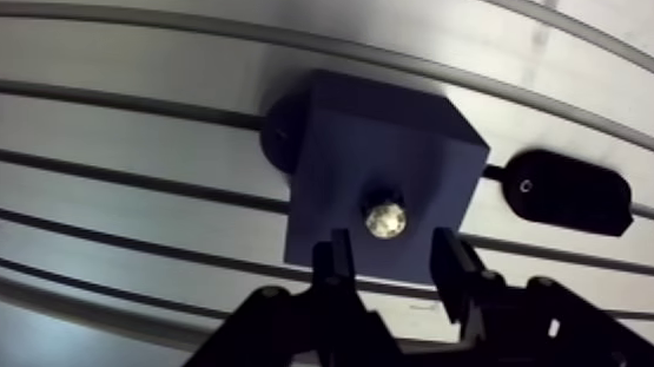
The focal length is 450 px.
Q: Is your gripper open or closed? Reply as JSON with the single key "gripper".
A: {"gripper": "open"}
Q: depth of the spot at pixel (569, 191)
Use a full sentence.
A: The spot at pixel (569, 191) sits 10.0 inches from the camera.
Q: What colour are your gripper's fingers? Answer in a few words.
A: Black
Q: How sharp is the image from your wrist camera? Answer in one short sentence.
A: The image is somewhat soft and blurry, with little fine detail.
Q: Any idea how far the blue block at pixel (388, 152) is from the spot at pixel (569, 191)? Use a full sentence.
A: Measured point to point, the blue block at pixel (388, 152) and the spot at pixel (569, 191) are 5.8 inches apart.
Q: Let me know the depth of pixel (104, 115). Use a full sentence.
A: The estimated depth of pixel (104, 115) from the camera is 9.5 inches.
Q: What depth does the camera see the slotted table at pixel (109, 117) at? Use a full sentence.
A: The estimated depth of the slotted table at pixel (109, 117) from the camera is 9.5 inches.
